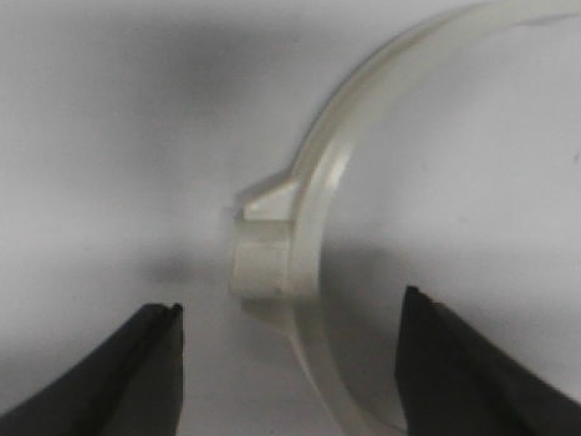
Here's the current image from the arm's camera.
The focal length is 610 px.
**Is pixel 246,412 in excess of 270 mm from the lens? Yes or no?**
no

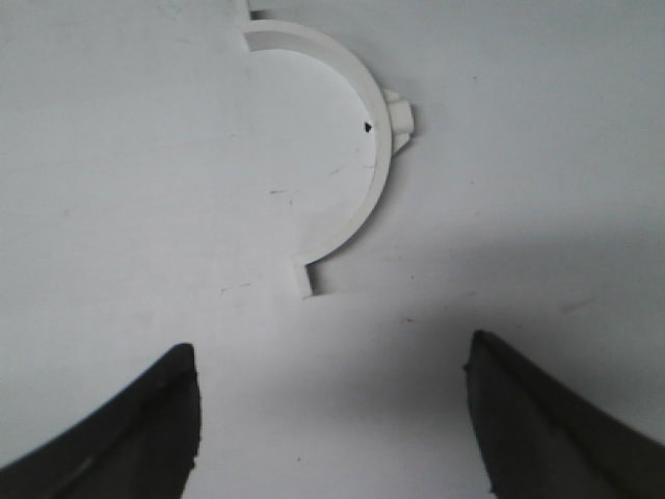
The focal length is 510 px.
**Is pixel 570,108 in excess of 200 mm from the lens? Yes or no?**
yes

